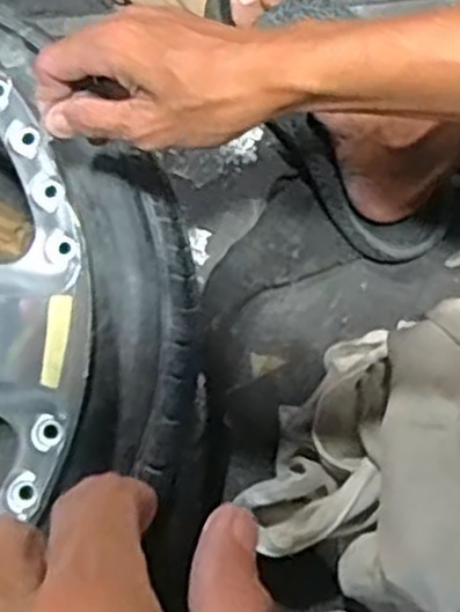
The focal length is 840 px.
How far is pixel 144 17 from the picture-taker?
16.35 inches

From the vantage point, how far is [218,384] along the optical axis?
697 millimetres

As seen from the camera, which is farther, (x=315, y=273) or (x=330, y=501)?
(x=315, y=273)

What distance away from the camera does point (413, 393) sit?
22.76 inches

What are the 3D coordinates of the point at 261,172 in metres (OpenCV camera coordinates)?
(0.027, -0.114, 0.708)

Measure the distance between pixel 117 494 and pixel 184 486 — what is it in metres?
0.479

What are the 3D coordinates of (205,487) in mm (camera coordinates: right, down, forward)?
(-19, 141, 687)

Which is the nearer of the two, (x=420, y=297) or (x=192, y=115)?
(x=192, y=115)

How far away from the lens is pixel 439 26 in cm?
36.4

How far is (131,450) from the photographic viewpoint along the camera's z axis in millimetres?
526

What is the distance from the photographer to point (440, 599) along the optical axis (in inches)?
22.34

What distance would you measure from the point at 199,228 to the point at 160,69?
312mm

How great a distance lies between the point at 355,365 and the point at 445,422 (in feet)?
0.370

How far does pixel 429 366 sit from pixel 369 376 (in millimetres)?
69

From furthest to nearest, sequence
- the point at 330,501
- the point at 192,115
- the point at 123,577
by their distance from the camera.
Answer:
the point at 330,501 → the point at 192,115 → the point at 123,577

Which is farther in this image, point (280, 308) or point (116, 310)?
point (280, 308)

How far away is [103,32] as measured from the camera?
412mm

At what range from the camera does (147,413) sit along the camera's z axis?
1.748ft

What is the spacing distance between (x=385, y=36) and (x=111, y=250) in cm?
23.6

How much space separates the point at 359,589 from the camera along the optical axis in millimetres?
628

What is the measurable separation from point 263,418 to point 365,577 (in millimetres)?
140

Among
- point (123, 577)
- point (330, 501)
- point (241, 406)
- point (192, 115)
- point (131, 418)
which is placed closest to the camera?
point (123, 577)

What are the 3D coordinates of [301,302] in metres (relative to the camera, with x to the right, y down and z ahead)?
(0.060, -0.004, 0.700)
